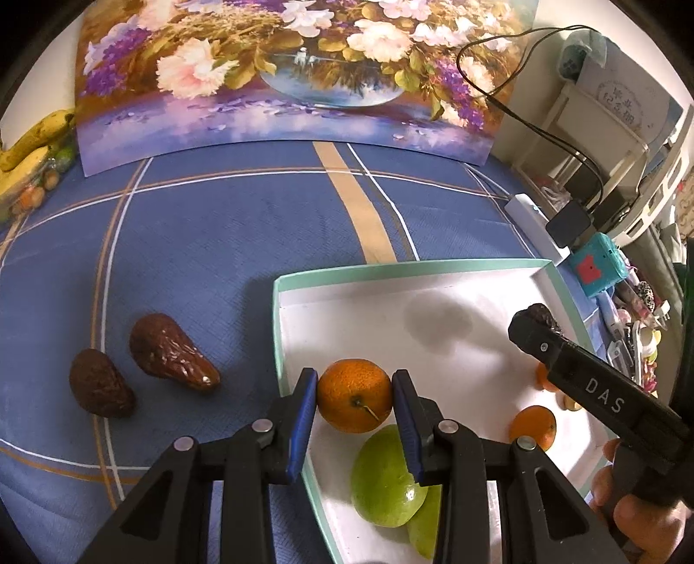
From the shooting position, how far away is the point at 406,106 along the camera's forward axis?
265 mm

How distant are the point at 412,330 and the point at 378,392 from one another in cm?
8.0

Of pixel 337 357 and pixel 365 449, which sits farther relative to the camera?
pixel 337 357

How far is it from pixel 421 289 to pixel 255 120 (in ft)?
0.82

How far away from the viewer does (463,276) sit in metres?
0.20

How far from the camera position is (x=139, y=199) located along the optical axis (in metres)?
0.17

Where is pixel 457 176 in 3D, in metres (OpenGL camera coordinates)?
(0.151, 0.181, -0.323)

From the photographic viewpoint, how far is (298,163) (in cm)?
23.8

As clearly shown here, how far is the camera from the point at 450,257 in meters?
0.22

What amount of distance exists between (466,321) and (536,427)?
0.10 metres

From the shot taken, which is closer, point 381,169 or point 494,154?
point 381,169

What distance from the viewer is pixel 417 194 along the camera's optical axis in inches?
10.25

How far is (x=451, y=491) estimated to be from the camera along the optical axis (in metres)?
0.05

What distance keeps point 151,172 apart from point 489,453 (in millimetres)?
329

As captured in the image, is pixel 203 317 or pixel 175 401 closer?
pixel 175 401

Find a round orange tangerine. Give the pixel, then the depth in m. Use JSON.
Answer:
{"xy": [355, 401], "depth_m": 0.103}

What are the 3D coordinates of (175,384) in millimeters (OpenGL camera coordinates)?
(-98, -44, -121)

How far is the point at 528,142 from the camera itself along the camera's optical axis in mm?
414
